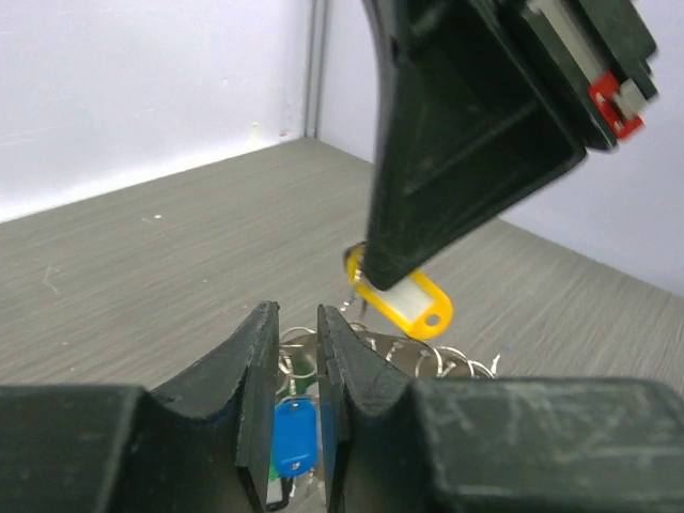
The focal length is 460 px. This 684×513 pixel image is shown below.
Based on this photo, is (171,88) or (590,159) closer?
(590,159)

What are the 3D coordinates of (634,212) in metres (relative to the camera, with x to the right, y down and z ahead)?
(0.368, -0.056, 0.612)

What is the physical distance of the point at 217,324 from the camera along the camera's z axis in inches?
17.96

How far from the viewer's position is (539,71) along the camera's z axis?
13.5cm

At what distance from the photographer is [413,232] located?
6.36 inches

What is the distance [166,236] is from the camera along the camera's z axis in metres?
0.573

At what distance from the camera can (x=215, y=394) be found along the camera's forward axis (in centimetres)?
7.5

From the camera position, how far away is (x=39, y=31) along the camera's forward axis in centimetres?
52.9

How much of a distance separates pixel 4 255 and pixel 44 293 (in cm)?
9.8

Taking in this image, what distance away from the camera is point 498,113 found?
0.148 meters

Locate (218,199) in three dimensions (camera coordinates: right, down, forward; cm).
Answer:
(-18.3, -8.4, 66.9)

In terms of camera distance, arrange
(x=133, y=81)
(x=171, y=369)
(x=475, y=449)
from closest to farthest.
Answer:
(x=475, y=449), (x=171, y=369), (x=133, y=81)

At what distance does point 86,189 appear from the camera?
64.6 cm

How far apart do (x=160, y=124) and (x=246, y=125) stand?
171mm

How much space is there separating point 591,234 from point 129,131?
67.6 centimetres

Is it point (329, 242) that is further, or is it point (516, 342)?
point (329, 242)

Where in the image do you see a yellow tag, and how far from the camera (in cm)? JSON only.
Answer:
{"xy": [407, 299], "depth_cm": 17.8}

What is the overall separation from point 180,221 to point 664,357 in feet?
1.898
